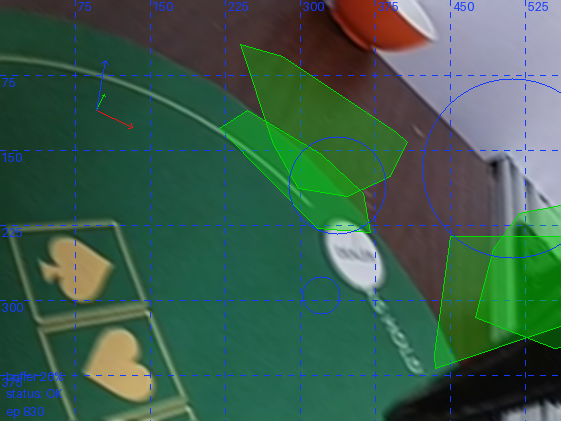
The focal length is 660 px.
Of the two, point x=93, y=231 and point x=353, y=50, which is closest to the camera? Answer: Point x=93, y=231 is in front.
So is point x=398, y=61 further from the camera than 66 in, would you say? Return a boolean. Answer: False
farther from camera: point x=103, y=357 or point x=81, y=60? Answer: Point x=81, y=60 lies farther out.
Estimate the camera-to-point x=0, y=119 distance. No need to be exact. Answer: Maybe 11 in.
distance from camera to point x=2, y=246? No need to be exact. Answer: Looks like 10 in.
